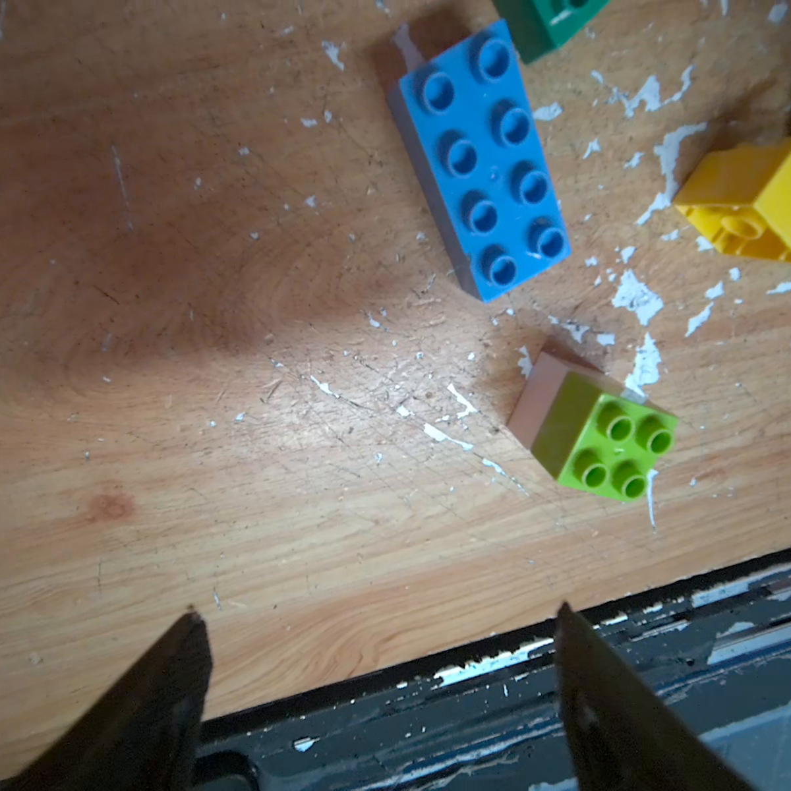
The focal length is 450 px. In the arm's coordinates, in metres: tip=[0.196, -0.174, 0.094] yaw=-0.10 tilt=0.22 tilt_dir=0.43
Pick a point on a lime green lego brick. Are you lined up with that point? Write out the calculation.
Lime green lego brick: pixel (602, 440)
Spot straight below the gripper: (335, 446)
Gap right in the picture ≈ 0.082 m
Gap up in the picture ≈ 0.014 m
Picture right, in the arm's axes = (cos(yaw), sin(yaw)) = (cos(-0.10), sin(-0.10)) = (0.995, -0.100)
Picture up, in the arm's axes = (-sin(yaw), cos(yaw)) = (0.100, 0.995)
Move = gap right × picture right + gap up × picture up = 0.082 × (0.995, -0.100) + 0.014 × (0.100, 0.995) = (0.083, 0.006) m
Target = tip + move = (0.196, -0.174) + (0.083, 0.006) = (0.279, -0.168) m
Length of the move = √(0.083² + 0.006²) = 0.083 m
Lined up (within 0.02 m)? 0.083 ≥ 0.02, so no
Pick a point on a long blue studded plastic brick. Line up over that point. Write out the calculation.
Long blue studded plastic brick: pixel (462, 105)
Spot straight below the gripper: (335, 446)
Gap right in the picture ≈ 0.036 m
Gap up in the picture ≈ 0.105 m
Picture right, in the arm's axes = (cos(yaw), sin(yaw)) = (cos(-0.10), sin(-0.10)) = (0.995, -0.100)
Picture up, in the arm's axes = (-sin(yaw), cos(yaw)) = (0.100, 0.995)
Move = gap right × picture right + gap up × picture up = 0.036 × (0.995, -0.100) + 0.105 × (0.100, 0.995) = (0.046, 0.101) m
Target = tip + move = (0.196, -0.174) + (0.046, 0.101) = (0.242, -0.073) m
Length of the move = √(0.046² + 0.101²) = 0.111 m
Lined up before the move (within 0.02 m)? 0.111 ≥ 0.02, so no
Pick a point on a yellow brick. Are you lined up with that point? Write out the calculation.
Yellow brick: pixel (761, 199)
Spot straight below the gripper: (335, 446)
Gap right in the picture ≈ 0.123 m
Gap up in the picture ≈ 0.082 m
Picture right, in the arm's axes = (cos(yaw), sin(yaw)) = (cos(-0.10), sin(-0.10)) = (0.995, -0.100)
Picture up, in the arm's axes = (-sin(yaw), cos(yaw)) = (0.100, 0.995)
Move = gap right × picture right + gap up × picture up = 0.123 × (0.995, -0.100) + 0.082 × (0.100, 0.995) = (0.131, 0.069) m
Target = tip + move = (0.196, -0.174) + (0.131, 0.069) = (0.327, -0.105) m
Length of the move = √(0.131² + 0.069²) = 0.148 m
Lined up (within 0.02 m)? 0.148 ≥ 0.02, so no
